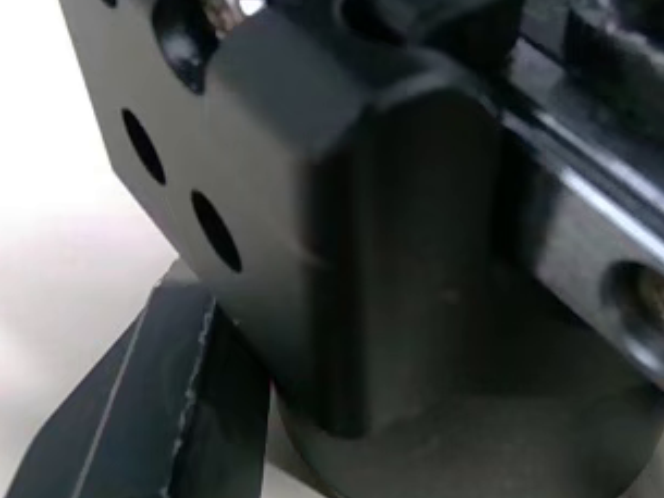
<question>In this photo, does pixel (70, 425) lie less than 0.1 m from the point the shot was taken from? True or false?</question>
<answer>true</answer>
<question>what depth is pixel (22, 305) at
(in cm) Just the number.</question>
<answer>11.4</answer>
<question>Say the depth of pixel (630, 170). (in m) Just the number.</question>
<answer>0.049</answer>
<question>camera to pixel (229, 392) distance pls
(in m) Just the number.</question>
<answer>0.074</answer>
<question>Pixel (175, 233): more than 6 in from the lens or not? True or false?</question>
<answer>false</answer>
